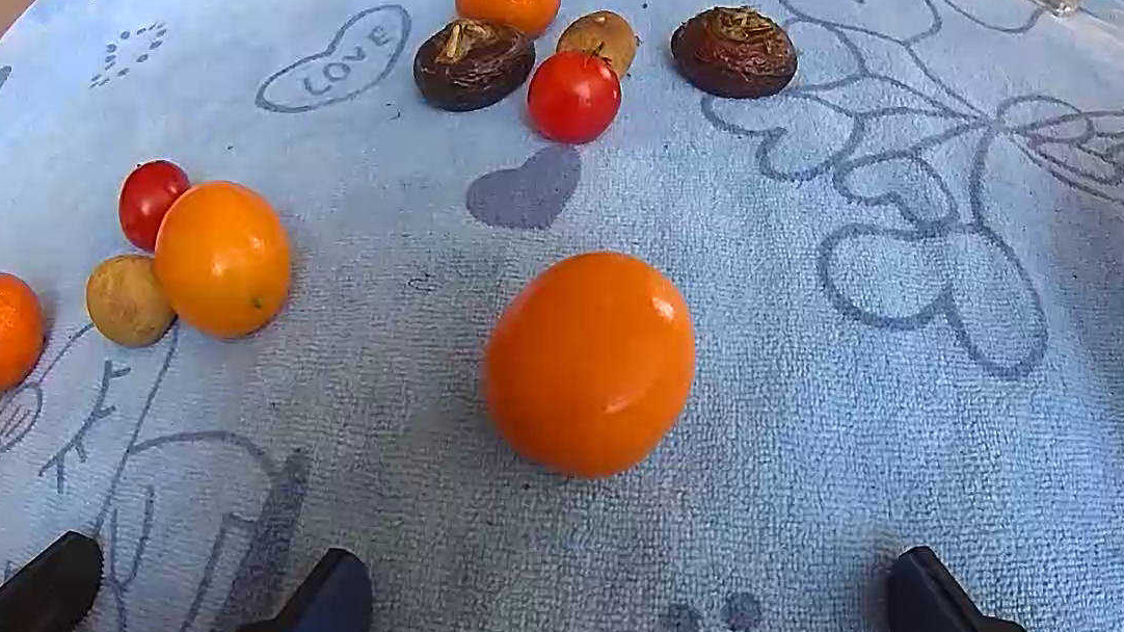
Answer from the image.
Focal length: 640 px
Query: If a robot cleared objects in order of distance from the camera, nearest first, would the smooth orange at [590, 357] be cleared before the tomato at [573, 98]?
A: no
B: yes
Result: B
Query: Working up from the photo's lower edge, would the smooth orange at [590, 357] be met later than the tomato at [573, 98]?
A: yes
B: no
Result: B
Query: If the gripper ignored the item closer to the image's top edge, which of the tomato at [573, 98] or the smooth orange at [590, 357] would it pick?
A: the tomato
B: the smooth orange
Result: B
